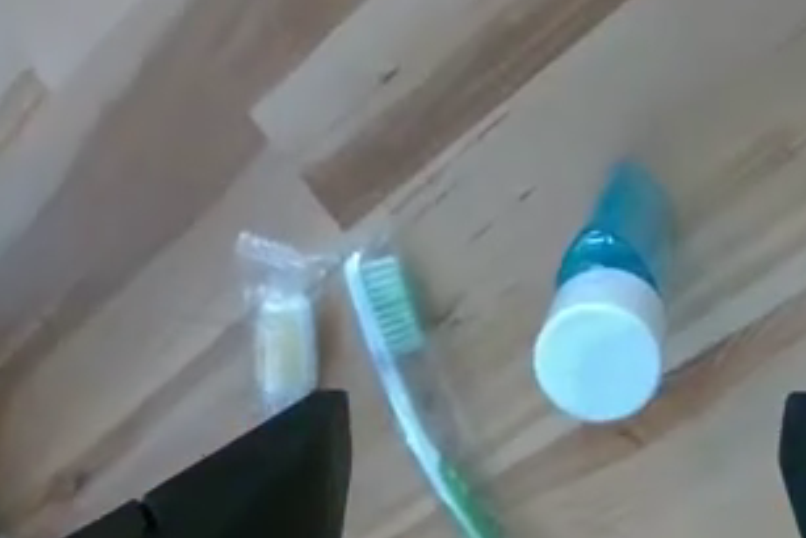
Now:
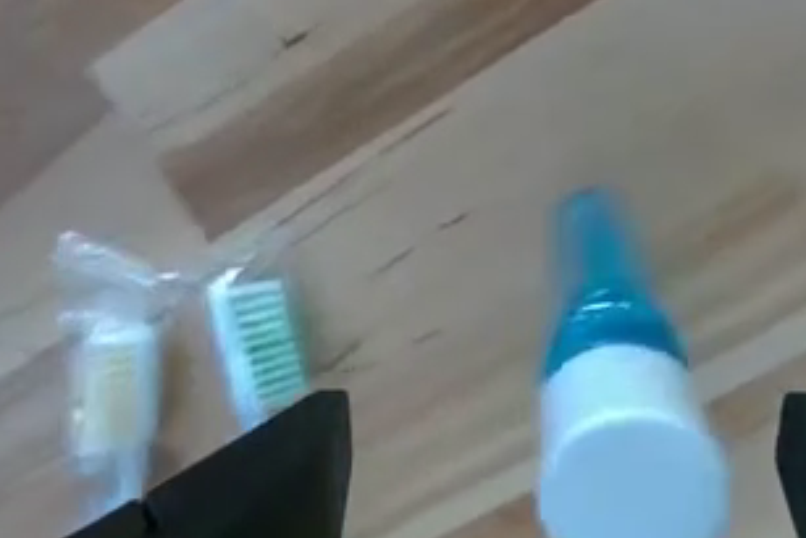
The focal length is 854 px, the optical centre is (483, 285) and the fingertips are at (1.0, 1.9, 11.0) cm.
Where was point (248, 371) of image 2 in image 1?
[376, 325]
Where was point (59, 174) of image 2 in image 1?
[236, 192]
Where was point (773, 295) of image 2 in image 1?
[787, 230]
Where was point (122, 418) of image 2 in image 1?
[291, 369]
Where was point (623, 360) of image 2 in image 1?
[599, 276]
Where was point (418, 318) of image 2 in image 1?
[503, 275]
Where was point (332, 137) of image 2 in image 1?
[424, 143]
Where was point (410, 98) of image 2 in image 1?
[479, 106]
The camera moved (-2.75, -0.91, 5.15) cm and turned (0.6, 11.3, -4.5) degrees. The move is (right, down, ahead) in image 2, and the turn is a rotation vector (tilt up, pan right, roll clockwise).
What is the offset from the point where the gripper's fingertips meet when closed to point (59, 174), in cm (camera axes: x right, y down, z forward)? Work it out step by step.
In image 1: (236, 192)
Lens distortion: small, but the point shifts too little to triangulate reliably
Depth by eye ≈ 18.5 cm
Right of the camera = (x - centre x) * depth / focal length = (59 - 483) * 18.5 / 854 = -9.2 cm
Down from the camera = (y - centre y) * depth / focal length = (174 - 285) * 18.5 / 854 = -2.4 cm
Offset = (right, down, depth) - fingertips = (-9.2, -2.4, 18.5) - (1.0, 1.9, 11.0) = (-10.2, -4.3, 7.5) cm
Between the fingers? no
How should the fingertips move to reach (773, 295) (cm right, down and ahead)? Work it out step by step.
In image 1: (787, 230)
Lens distortion: small
Corrected for the turn = (787, 230) rotated by (-0.6, -11.3, 4.5) degrees = (610, 258)
Disparity in x = 610 - 773 = -163 px
Pixels from centre = 610 - 483 = 127 px
Depth = (focal length * move right - pixels from centre * move ahead) / disparity = (854 * (-2.75) - 127 * 5.15) / (-163) = (-2348.5 - 654.05) / (-163) = -3002.55 / (-163) = 18.4 cm
Right of the camera = (x - centre x) * depth / focal length = (773 - 483) * 18.4 / 854 = 6.2 cm
Down from the camera = (y - centre y) * depth / focal length = (295 - 285) * 18.4 / 854 = 0.2 cm
Offset = (right, down, depth) - fingertips = (6.2, 0.2, 18.4) - (1.0, 1.9, 11.0) = (5.2, -1.7, 7.4) cm
Between the fingers? no
